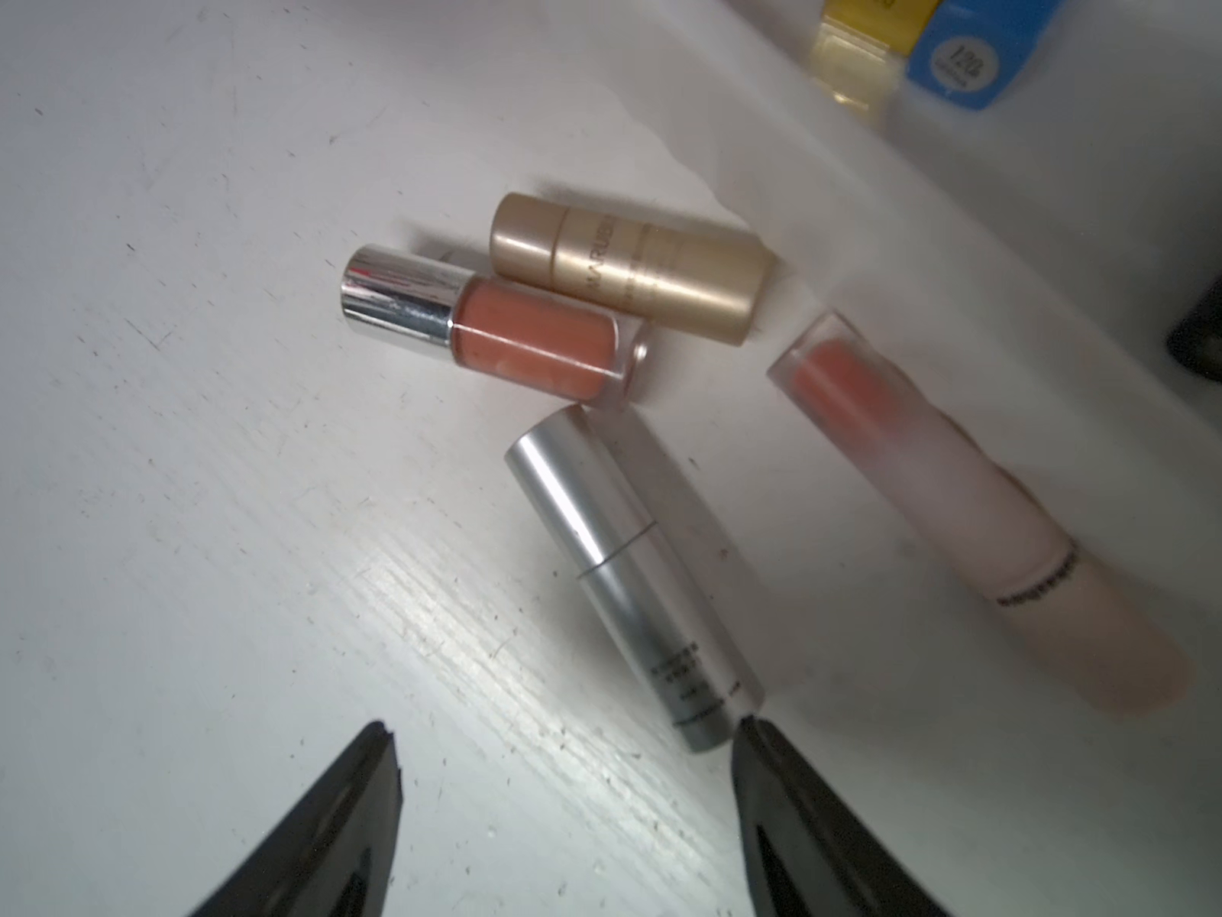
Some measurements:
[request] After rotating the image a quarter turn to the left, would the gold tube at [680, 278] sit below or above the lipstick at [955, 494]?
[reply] below
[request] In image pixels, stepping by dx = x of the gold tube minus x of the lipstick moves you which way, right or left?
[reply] left
